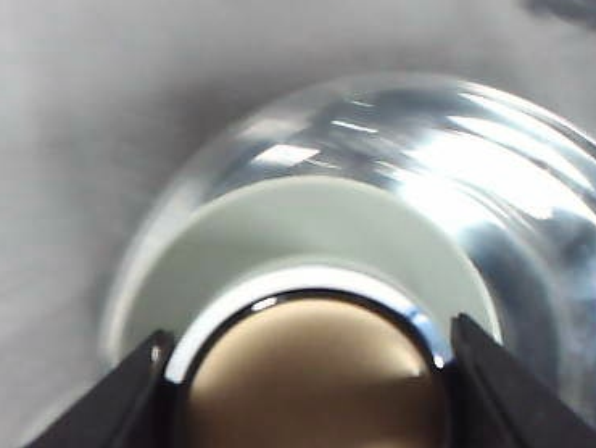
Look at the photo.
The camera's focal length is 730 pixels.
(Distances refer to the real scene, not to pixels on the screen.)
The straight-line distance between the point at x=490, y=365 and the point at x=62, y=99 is 38.9 centimetres.
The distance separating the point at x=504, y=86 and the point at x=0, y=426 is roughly 35.0 centimetres.
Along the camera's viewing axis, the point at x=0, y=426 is 41.0 centimetres out.
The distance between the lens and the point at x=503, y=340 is 30.5 centimetres.
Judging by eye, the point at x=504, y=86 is 45.0 centimetres from the camera.
